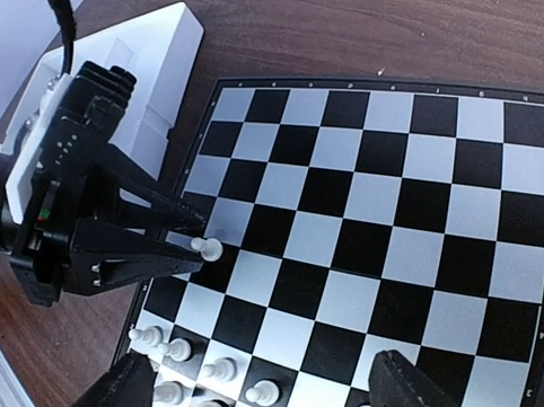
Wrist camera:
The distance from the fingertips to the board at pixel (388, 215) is 15.2 centimetres.
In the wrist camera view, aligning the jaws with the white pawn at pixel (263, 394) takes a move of 0.3 centimetres right and 11.2 centimetres down.
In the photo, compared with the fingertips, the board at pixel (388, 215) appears higher.
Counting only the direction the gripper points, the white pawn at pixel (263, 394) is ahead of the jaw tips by 6.7 centimetres.
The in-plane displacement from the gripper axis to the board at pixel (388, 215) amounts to 7.8 centimetres right and 2.6 centimetres down.
